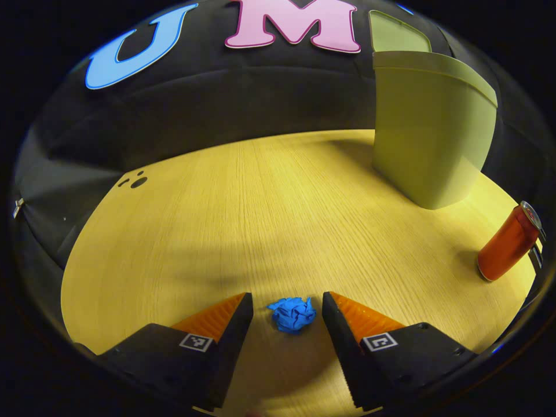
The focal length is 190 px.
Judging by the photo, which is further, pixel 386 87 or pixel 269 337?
pixel 386 87

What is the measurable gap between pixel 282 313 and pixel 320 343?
0.152 feet

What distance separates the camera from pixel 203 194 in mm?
298

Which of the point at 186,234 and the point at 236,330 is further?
the point at 186,234

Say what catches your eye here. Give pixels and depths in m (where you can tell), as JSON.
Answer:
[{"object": "wooden desktop", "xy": [261, 220], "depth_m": 0.242}, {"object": "pale green bin", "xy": [431, 124]}, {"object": "dark fitting", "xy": [536, 255]}, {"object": "orange-red pop can", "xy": [508, 243]}, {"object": "small blue crumpled paper", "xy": [291, 314], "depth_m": 0.126}]

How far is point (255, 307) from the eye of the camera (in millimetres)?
146

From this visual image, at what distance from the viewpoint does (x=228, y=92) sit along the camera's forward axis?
1.170ft

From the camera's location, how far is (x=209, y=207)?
0.270m

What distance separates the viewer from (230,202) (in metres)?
0.276

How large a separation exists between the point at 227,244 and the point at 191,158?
1.143 ft

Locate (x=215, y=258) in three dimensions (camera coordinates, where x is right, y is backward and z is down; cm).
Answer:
(-7.2, -19.5, 6.4)

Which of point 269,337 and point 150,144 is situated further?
point 150,144

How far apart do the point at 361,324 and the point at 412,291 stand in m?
0.109

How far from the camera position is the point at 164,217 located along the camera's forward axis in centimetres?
26.0

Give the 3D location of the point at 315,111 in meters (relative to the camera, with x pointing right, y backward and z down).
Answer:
(0.103, -0.447, -0.309)

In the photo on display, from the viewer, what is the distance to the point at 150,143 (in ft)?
1.345

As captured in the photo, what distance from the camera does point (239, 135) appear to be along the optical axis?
47.5 centimetres

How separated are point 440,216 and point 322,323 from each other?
0.858 ft
